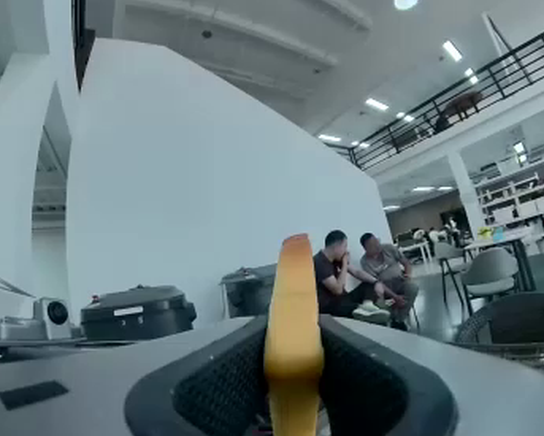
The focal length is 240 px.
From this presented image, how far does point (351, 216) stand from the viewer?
116.60 inches

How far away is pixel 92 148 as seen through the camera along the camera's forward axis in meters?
1.610

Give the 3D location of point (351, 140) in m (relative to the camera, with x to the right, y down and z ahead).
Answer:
(2.961, -2.913, 8.383)

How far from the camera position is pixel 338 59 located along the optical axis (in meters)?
5.659

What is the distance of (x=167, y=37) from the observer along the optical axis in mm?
4206

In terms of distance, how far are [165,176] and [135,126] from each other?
53.7 centimetres

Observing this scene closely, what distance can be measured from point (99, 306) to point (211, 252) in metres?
1.028

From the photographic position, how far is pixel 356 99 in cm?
596.0

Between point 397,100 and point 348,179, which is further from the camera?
point 397,100

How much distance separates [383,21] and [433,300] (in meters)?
6.168

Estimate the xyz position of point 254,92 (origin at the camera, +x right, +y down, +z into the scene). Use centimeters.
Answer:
(-54.0, -353.9, 627.4)

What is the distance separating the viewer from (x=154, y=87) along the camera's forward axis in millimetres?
2038

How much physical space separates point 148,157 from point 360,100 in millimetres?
6098

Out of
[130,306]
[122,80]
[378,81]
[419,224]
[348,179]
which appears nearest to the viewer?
[130,306]

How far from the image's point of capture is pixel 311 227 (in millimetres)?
2542

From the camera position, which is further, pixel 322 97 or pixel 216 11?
pixel 322 97

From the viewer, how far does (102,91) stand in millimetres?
1741

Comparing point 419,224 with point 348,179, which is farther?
point 419,224

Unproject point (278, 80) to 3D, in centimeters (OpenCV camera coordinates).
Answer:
(12.9, -386.4, 609.5)

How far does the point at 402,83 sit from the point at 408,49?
1.280 metres

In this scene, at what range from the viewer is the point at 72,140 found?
153.0 centimetres

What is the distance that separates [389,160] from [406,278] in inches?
132.85

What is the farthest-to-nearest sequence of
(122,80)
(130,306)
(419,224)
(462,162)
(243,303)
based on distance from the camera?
(419,224)
(462,162)
(122,80)
(243,303)
(130,306)
